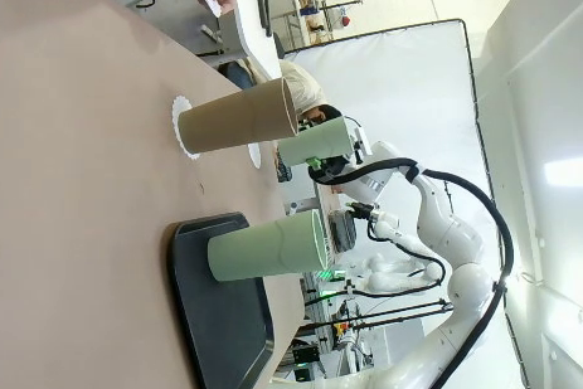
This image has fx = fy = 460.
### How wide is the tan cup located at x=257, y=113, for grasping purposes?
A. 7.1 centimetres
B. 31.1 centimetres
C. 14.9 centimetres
A. 7.1 centimetres

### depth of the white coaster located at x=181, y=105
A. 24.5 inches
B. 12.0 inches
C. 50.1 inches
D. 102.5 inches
A. 24.5 inches

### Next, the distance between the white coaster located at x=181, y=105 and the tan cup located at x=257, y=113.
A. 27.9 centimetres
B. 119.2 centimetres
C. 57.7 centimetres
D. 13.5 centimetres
D. 13.5 centimetres

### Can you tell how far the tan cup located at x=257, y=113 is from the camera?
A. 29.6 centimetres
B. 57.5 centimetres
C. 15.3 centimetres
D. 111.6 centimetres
B. 57.5 centimetres

